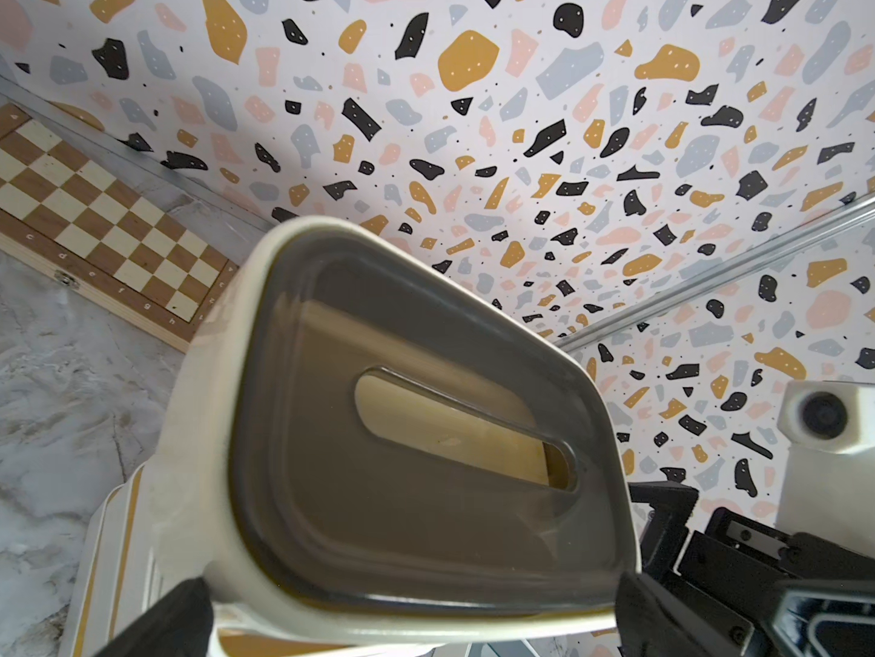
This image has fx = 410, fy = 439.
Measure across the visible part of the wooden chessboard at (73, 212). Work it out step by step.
Actual size ≈ 12.4 cm
Edge pixels: (39, 270), (101, 167)
Size in pixels = √((101 - 39)² + (270 - 167)²) = 120 px
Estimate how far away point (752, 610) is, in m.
0.205
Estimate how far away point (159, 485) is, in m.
0.113
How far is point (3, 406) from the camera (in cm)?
34.1
